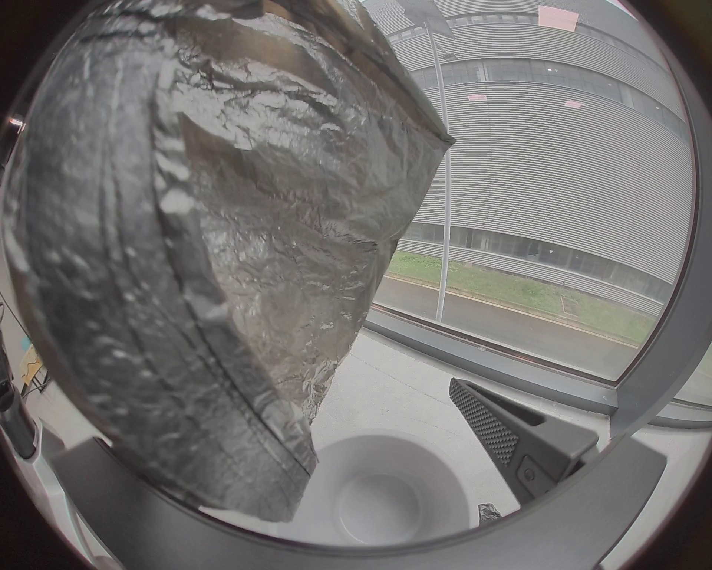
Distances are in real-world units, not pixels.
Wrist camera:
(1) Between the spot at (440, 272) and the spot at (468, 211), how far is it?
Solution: around 17.9 centimeters
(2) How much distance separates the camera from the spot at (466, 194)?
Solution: around 36.4 centimeters
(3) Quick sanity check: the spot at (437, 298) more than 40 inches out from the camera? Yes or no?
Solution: no
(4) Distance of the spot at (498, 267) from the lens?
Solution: around 39.1 centimeters
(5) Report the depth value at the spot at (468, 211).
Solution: around 38.1 centimeters
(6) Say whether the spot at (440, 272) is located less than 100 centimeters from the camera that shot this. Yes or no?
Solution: yes
